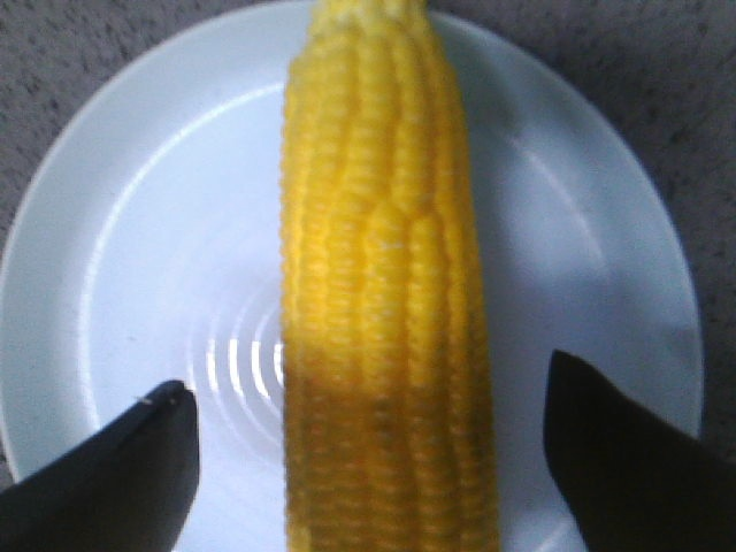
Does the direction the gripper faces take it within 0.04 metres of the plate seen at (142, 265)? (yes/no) no
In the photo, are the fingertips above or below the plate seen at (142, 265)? below
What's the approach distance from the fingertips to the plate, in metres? 0.061 metres
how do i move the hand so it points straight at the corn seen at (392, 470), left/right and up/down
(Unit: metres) right 0.002 metres, down 0.003 metres
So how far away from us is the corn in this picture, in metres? 0.107 metres
